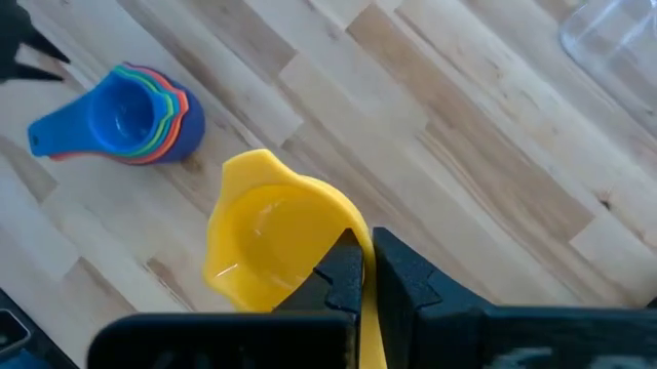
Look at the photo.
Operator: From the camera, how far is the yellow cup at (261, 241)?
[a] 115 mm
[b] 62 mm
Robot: a
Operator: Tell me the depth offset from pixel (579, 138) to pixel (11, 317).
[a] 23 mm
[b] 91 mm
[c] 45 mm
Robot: c
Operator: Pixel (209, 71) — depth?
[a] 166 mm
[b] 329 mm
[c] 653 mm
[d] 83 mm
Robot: b
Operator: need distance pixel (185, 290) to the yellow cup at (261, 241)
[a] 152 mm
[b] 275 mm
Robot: b
